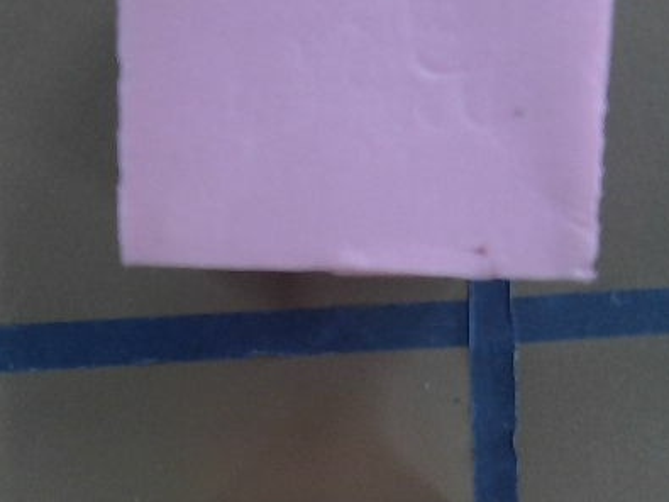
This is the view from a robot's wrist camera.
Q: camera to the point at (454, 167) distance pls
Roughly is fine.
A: ~102 millimeters
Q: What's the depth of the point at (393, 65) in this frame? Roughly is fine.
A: ~101 millimeters
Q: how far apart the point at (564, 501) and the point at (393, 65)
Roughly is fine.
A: ~111 millimeters
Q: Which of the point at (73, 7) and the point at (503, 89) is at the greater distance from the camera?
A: The point at (73, 7)
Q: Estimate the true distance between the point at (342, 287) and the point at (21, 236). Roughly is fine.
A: ~66 millimeters
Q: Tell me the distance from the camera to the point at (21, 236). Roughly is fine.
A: ~155 millimeters
